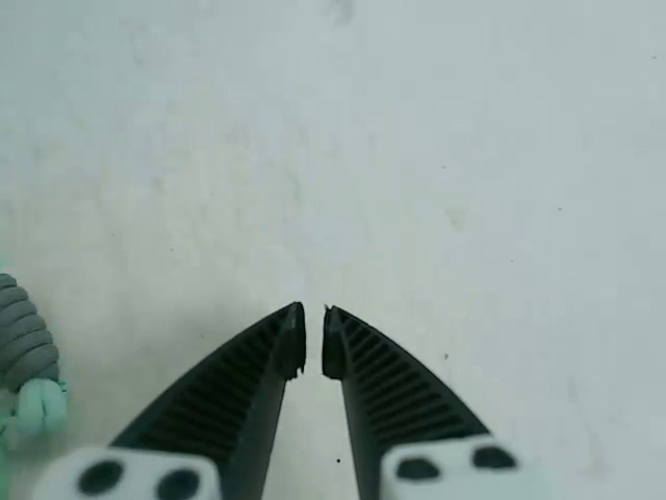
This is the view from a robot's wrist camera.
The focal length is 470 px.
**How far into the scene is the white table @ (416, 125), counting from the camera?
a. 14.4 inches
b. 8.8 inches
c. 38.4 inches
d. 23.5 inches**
b

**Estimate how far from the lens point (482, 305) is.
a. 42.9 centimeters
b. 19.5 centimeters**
b

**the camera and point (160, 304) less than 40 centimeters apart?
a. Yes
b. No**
a

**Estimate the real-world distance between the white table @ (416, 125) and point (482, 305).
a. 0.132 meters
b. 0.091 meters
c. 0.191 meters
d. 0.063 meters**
b

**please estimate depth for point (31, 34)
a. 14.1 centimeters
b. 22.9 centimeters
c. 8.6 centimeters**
b

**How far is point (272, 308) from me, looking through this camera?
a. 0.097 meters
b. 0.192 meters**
b

